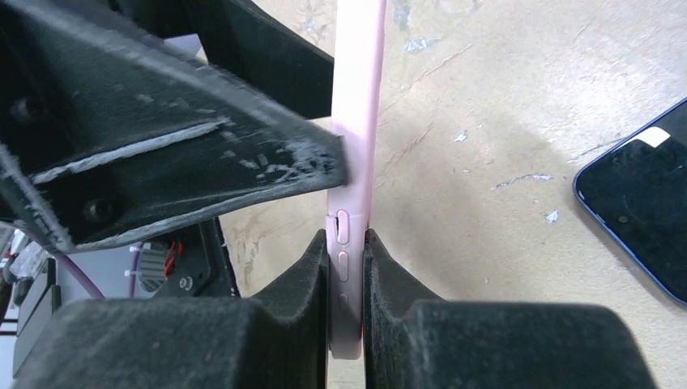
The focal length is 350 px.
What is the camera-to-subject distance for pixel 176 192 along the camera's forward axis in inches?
3.96

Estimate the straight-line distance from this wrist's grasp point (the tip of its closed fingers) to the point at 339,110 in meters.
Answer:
0.07

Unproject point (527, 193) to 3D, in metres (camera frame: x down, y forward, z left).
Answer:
(-0.004, 0.185, -0.094)

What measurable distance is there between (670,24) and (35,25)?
0.24 m

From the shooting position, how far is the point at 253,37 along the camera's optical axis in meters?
0.16

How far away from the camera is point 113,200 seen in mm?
103

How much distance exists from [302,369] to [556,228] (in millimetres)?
158

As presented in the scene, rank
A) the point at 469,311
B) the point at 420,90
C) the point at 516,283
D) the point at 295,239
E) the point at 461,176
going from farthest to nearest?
the point at 295,239
the point at 420,90
the point at 461,176
the point at 516,283
the point at 469,311

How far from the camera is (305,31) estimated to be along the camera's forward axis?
350 mm

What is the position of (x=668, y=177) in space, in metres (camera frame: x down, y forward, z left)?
(-0.009, 0.144, -0.132)

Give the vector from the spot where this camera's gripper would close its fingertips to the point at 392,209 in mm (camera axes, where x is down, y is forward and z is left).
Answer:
(-9, 85, -30)

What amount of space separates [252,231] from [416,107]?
183 millimetres

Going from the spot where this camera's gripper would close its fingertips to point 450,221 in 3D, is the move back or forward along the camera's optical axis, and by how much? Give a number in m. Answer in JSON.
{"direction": "forward", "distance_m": 0.058}

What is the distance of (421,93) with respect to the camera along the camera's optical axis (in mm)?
243

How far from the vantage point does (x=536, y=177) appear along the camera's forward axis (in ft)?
0.60

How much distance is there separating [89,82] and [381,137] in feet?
0.63

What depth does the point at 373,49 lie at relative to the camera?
0.09 metres

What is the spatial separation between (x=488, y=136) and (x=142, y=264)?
1.348ft

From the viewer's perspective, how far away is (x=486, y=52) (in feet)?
0.72

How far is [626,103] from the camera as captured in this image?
16.7 centimetres

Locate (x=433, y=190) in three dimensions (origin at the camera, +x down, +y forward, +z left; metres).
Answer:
(-0.006, 0.219, -0.052)

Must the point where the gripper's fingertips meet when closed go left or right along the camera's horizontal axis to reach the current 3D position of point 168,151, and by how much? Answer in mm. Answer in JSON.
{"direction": "left", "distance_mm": 47}

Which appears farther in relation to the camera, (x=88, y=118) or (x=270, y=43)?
(x=270, y=43)

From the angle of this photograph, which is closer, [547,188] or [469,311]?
[469,311]

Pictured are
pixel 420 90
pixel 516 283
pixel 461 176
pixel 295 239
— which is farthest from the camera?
pixel 295 239

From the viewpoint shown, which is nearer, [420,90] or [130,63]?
[130,63]

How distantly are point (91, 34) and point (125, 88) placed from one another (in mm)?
13
